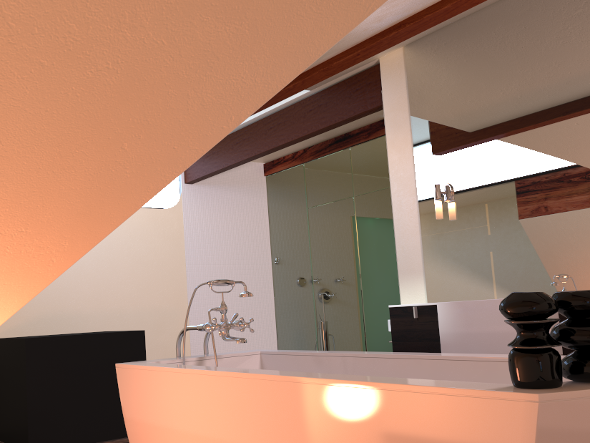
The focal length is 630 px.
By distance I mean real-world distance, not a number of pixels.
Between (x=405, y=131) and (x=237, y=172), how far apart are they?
303 centimetres

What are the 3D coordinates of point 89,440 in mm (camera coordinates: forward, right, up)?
(4345, -1448, -1541)

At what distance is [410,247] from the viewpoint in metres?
4.07

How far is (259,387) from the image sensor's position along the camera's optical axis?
1.98 meters

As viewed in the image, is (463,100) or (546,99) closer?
(546,99)

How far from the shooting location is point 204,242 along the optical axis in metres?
6.47

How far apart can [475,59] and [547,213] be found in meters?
1.04

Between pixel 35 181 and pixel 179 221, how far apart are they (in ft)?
16.0

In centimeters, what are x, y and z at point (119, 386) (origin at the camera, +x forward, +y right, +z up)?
(281, -79, -74)

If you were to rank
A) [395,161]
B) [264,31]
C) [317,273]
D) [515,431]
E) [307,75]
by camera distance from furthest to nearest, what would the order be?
[317,273] → [395,161] → [307,75] → [264,31] → [515,431]

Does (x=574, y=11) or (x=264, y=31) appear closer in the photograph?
(x=264, y=31)

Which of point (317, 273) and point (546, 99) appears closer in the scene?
point (546, 99)

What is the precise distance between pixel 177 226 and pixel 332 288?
1662 mm

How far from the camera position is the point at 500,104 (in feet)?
11.9

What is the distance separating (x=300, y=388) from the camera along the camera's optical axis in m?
1.82

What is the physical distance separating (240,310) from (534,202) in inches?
151

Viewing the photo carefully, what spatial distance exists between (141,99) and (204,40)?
0.64ft

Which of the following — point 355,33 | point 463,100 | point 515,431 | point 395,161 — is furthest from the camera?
point 395,161

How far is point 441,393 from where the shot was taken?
1431 millimetres

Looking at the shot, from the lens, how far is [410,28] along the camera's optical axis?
9.36 feet

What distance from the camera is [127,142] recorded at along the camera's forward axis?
1.51 m

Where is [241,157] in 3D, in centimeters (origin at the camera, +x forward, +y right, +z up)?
(567, -48, 56)

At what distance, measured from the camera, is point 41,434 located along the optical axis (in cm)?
415
